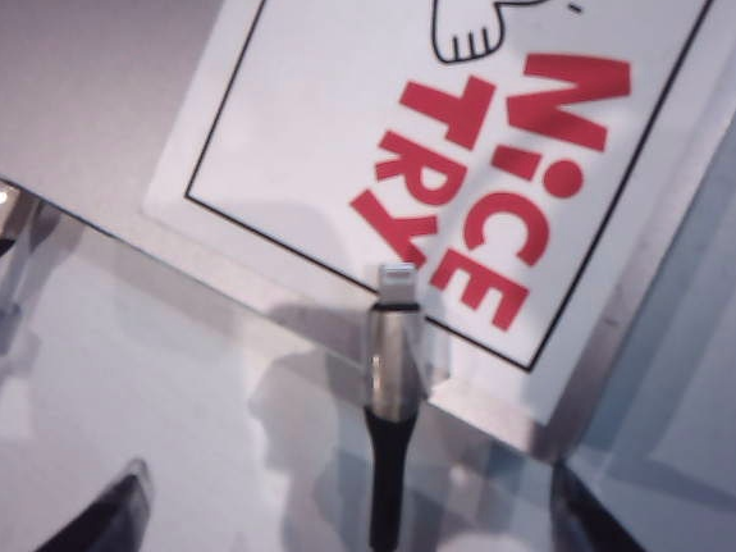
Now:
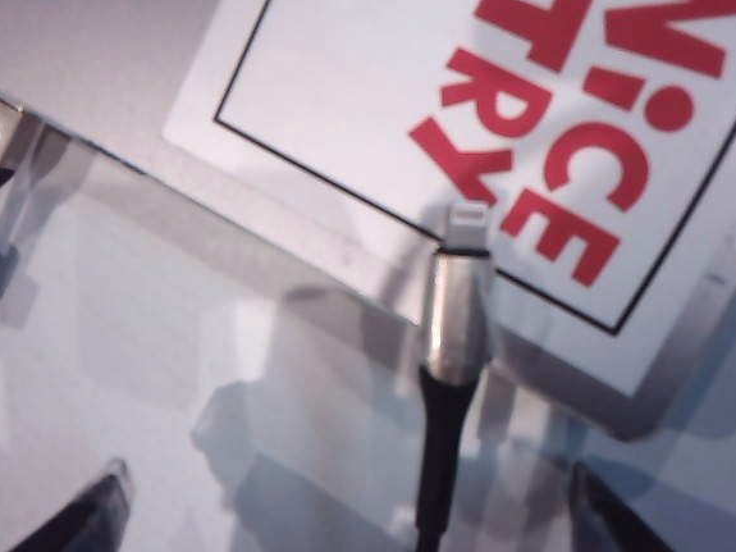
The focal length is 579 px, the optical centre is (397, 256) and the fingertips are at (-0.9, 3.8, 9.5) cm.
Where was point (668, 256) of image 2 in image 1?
[569, 303]
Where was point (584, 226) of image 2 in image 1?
[499, 279]
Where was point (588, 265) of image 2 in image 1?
[504, 313]
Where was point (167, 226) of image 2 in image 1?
[150, 283]
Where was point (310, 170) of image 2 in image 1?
[269, 238]
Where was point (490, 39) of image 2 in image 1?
[414, 122]
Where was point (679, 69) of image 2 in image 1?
[569, 145]
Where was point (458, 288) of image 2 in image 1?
[391, 339]
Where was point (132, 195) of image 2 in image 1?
[121, 258]
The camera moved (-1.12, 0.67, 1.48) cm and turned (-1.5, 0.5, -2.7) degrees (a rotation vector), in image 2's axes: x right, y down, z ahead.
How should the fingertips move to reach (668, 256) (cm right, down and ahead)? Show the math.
In image 1: (569, 303)
Lens distortion: small
Without the rotation = (569, 303) rotated by (1.5, -0.5, 2.7) degrees = (561, 296)
Disparity in x = 561 - 668 = -107 px
Pixels from centre = 561 - 397 = 164 px
Depth = (focal length * move right - pixels from centre * move ahead) / disparity = (579 * (-1.12) - 164 * 1.48) / (-107) = (-648.48 - 242.72) / (-107) = -891.2 / (-107) = 8.3 cm
Right of the camera = (x - centre x) * depth / focal length = (668 - 397) * 8.3 / 579 = 3.9 cm
Down from the camera = (y - centre y) * depth / focal length = (256 - 256) * 8.3 / 579 = 0.0 cm
Offset = (right, down, depth) - fingertips = (3.9, 0.0, 8.3) - (-0.9, 3.8, 9.5) = (4.8, -3.8, -1.2) cm
Is that point where the fingertips would close? no
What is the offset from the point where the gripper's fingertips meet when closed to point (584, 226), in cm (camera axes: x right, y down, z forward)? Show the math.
In image 1: (499, 279)
Lens distortion: small
Without the rotation = (499, 279) rotated by (1.5, -0.5, 2.7) degrees = (493, 268)
Disparity in x = 493 - 584 = -91 px
Pixels from centre = 493 - 397 = 96 px
Depth = (focal length * move right - pixels from centre * move ahead) / disparity = (579 * (-1.12) - 96 * 1.48) / (-91) = (-648.48 - 142.08) / (-91) = -790.56 / (-91) = 8.7 cm
Right of the camera = (x - centre x) * depth / focal length = (584 - 397) * 8.7 / 579 = 2.8 cm
Down from the camera = (y - centre y) * depth / focal length = (226 - 256) * 8.7 / 579 = -0.5 cm
Offset = (right, down, depth) - fingertips = (2.8, -0.5, 8.7) - (-0.9, 3.8, 9.5) = (3.7, -4.3, -0.8) cm
Is that point where the fingertips would close? no
